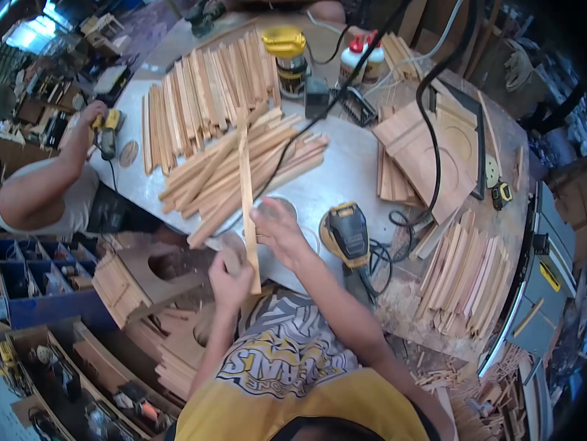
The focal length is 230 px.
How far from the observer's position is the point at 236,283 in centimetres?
37.5

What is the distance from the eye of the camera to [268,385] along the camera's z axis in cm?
21.6

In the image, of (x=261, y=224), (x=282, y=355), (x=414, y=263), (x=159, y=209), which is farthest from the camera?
(x=159, y=209)

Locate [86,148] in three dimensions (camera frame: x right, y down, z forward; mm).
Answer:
(-643, -245, 462)

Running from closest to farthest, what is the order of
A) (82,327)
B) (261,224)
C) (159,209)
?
(261,224)
(159,209)
(82,327)

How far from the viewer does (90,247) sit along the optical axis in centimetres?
140.9

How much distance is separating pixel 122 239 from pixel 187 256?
757 millimetres

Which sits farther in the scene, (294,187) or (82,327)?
(82,327)

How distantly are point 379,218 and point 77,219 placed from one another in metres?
1.001

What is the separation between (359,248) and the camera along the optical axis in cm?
43.7

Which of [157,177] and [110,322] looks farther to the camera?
[110,322]

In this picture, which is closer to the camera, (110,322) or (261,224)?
(261,224)

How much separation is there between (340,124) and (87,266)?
5.800 feet

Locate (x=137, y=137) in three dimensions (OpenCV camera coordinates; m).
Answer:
(-0.567, -0.323, 0.654)

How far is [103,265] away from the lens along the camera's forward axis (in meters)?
0.895

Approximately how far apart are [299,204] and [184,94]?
1.713 feet

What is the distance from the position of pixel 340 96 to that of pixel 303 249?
0.497 m

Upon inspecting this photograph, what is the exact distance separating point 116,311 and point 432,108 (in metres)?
1.678

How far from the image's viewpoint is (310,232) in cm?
57.6

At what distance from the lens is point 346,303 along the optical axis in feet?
1.208

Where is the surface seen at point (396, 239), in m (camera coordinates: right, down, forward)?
(0.276, 0.048, 0.559)

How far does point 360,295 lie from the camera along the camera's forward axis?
490 millimetres

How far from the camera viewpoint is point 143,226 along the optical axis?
2.807 ft
